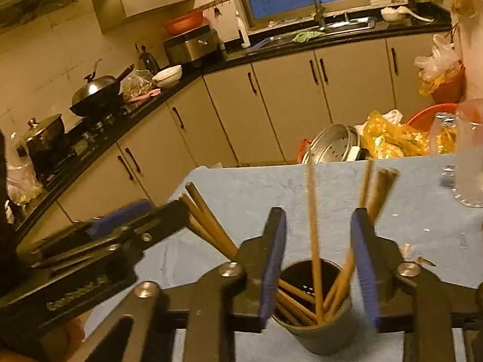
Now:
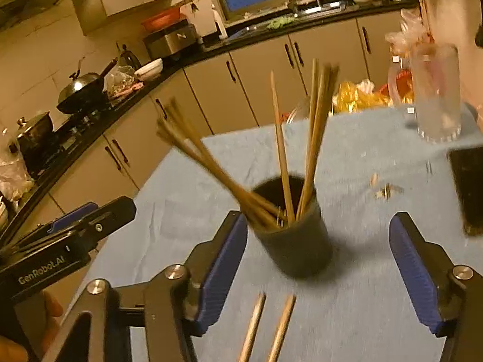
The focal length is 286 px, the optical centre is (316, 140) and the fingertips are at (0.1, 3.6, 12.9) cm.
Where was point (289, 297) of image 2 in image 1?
out of view
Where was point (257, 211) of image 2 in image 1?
[286, 301]
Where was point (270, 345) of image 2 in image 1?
out of view
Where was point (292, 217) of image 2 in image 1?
[321, 312]
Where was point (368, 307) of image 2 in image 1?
out of view
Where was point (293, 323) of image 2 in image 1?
out of view
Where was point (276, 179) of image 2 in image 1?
[306, 262]
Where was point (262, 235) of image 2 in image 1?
[288, 327]
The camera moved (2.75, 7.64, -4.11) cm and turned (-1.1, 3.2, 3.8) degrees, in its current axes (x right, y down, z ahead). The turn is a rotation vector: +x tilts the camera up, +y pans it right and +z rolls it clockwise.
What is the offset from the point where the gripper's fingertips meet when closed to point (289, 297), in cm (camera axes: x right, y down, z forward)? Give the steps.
Match in image 1: out of view, so can't triangulate
Depth by eye ~ 28.1 cm
Right of the camera ~ -3.0 cm
Down from the camera ~ 17.3 cm
Offset = (right, down, depth) - fingertips = (-3.0, 17.3, 28.1) - (0.1, 3.6, 12.9) = (-3.1, 13.7, 15.2) cm
Between the fingers? no
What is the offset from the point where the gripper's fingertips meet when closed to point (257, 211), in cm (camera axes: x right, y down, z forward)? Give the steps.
Match in image 1: (286, 301)
Lens distortion: too large to triangulate
Depth by eye ~ 28.5 cm
Right of the camera ~ -6.0 cm
Down from the camera ~ 7.3 cm
Offset = (right, down, depth) - fingertips = (-6.0, 7.3, 28.5) - (0.1, 3.6, 12.9) = (-6.1, 3.7, 15.6) cm
Between the fingers? no
